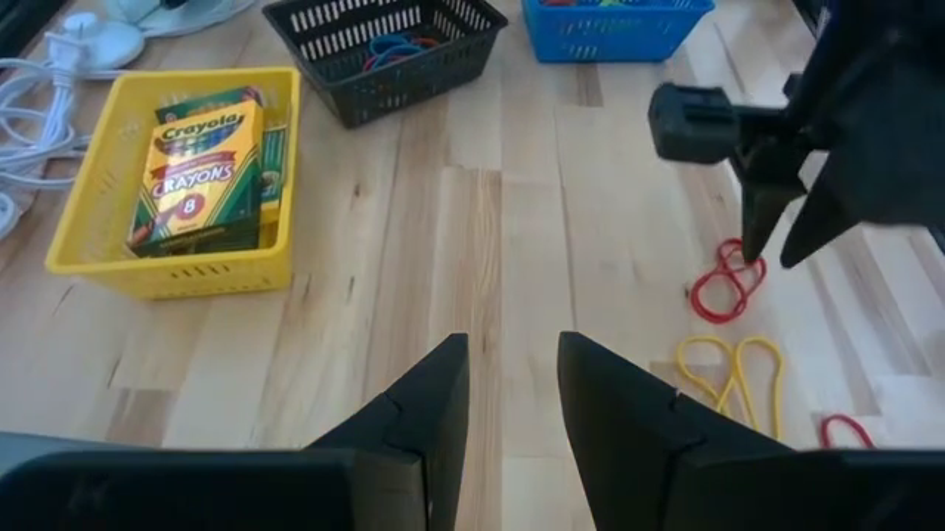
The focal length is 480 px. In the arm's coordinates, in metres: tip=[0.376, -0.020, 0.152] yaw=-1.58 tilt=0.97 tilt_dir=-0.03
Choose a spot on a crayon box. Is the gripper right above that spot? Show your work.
Crayon box: pixel (200, 164)
Going straight down, the gripper lands at: (486, 492)
Gap right in the image ≈ -0.173 m
Gap up in the image ≈ 0.169 m
Image right, in the arm's axes = (cos(yaw), sin(yaw)) = (cos(-1.58), sin(-1.58)) = (-0.009, -1.000)
Image up, in the arm's axes = (-sin(yaw), cos(yaw)) = (1.000, -0.009)
Move = gap right × image right + gap up × image up = -0.173 × (-0.009, -1.000) + 0.169 × (1.000, -0.009) = (0.171, 0.171) m
Goal = tip + move = (0.376, -0.020) + (0.171, 0.171) = (0.547, 0.151) m
Length of the move = √(0.171² + 0.171²) = 0.242 m
Lined up (within 0.02 m)? 0.242 ≥ 0.02, so no
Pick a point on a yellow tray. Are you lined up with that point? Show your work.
Yellow tray: pixel (89, 244)
Going straight down, the gripper lands at: (486, 492)
Gap right in the image ≈ -0.214 m
Gap up in the image ≈ 0.110 m
Image right, in the arm's axes = (cos(yaw), sin(yaw)) = (cos(-1.58), sin(-1.58)) = (-0.009, -1.000)
Image up, in the arm's axes = (-sin(yaw), cos(yaw)) = (1.000, -0.009)
Move = gap right × image right + gap up × image up = -0.214 × (-0.009, -1.000) + 0.110 × (1.000, -0.009) = (0.112, 0.213) m
Goal = tip + move = (0.376, -0.020) + (0.112, 0.213) = (0.488, 0.193) m
Length of the move = √(0.112² + 0.213²) = 0.241 m
Lined up (within 0.02 m)? 0.241 ≥ 0.02, so no
